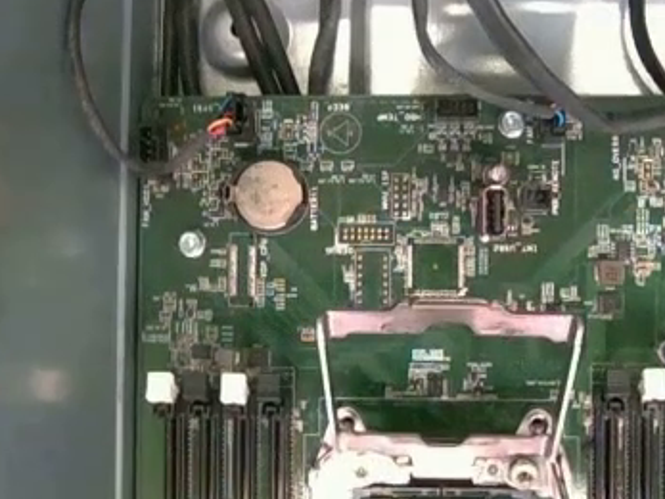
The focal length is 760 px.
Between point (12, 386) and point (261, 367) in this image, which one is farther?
point (261, 367)

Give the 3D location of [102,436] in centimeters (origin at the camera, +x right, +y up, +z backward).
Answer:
(-6.3, -5.1, -21.6)

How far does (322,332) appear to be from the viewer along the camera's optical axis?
8.42 inches

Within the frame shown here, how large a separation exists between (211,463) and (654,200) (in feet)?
0.49

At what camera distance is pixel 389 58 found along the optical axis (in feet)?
0.79

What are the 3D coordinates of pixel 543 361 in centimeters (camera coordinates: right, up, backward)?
(6.1, -3.3, -21.7)

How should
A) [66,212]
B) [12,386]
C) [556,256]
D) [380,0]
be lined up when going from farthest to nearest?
1. [380,0]
2. [556,256]
3. [66,212]
4. [12,386]

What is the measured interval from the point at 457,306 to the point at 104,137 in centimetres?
10.4

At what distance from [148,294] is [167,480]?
0.178 feet

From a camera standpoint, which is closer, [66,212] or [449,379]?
[66,212]

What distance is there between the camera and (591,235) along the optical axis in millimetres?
216

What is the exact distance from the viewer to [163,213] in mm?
232

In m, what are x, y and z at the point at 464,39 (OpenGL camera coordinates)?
(0.042, 0.066, -0.236)

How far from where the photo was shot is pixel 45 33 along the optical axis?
0.18 metres

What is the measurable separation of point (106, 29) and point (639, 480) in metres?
0.20

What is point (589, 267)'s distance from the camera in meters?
0.22

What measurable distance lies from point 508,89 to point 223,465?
0.463ft

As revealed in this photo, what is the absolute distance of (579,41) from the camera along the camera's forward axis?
0.23 m

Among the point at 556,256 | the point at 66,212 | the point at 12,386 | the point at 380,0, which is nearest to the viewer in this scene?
the point at 12,386

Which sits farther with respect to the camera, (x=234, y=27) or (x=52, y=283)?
(x=234, y=27)

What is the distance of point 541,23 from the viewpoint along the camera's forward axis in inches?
9.18

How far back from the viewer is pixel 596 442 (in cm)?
21.2

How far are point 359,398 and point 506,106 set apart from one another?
0.314 feet
